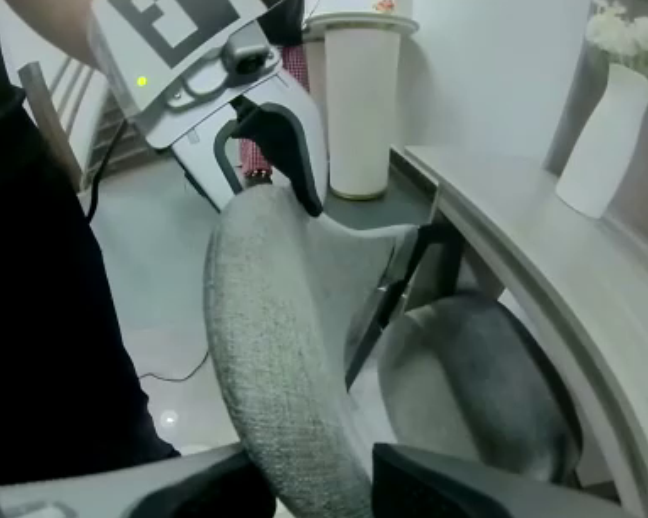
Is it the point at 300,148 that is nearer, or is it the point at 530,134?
the point at 300,148

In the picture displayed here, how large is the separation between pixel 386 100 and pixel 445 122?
28.1 cm

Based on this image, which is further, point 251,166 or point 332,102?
point 251,166

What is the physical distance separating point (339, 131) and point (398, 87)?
0.641 metres

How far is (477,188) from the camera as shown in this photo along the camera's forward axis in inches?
13.76

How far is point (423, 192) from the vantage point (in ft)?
4.192

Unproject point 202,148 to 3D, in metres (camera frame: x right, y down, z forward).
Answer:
(-0.082, -0.078, 0.166)

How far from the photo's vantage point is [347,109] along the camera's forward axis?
1.025 metres

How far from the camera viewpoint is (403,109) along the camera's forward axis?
1396mm

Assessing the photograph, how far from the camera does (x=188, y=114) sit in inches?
6.16

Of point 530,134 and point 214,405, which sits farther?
point 214,405

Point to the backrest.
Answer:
[273,342]

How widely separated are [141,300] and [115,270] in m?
0.301

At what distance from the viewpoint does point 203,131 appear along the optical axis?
0.164 meters

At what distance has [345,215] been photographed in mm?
1148

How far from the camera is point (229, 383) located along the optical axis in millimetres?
72

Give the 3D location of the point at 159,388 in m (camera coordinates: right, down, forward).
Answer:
(-0.707, 0.519, 0.876)

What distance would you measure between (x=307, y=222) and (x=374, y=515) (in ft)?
0.661
